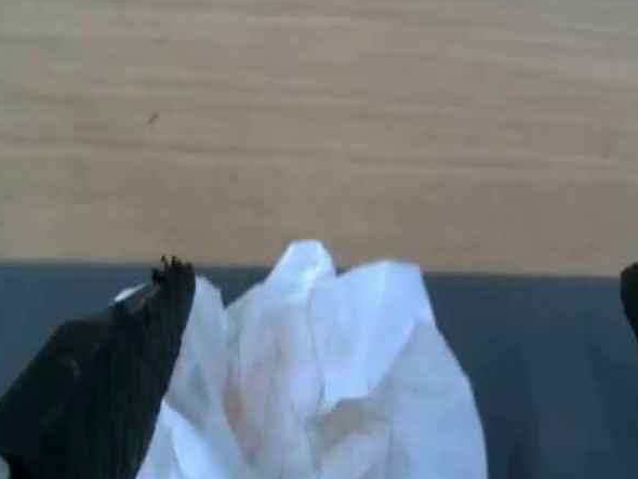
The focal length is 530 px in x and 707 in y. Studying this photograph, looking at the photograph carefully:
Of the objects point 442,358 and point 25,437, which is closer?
point 25,437

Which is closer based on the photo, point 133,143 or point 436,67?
point 133,143

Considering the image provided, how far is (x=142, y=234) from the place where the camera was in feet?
0.562

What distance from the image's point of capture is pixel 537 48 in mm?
256

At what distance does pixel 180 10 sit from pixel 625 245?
198 mm

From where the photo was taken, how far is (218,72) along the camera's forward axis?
0.218 metres

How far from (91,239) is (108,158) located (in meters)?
0.028

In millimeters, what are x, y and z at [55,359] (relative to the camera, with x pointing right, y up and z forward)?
(-42, -15, 88)

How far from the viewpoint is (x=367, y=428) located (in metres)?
0.122

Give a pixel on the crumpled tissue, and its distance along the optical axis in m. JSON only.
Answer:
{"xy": [315, 413], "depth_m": 0.117}

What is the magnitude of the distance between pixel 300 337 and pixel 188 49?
0.137 metres

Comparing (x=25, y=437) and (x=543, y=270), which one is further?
(x=543, y=270)

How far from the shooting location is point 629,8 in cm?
29.4

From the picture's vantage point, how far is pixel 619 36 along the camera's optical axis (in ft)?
0.901

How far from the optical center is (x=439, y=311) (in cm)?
16.3

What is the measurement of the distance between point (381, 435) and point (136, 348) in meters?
0.057

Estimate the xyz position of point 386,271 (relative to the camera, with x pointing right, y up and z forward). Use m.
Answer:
(0.018, -0.007, 0.136)

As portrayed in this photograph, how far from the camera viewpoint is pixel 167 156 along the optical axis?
0.191m
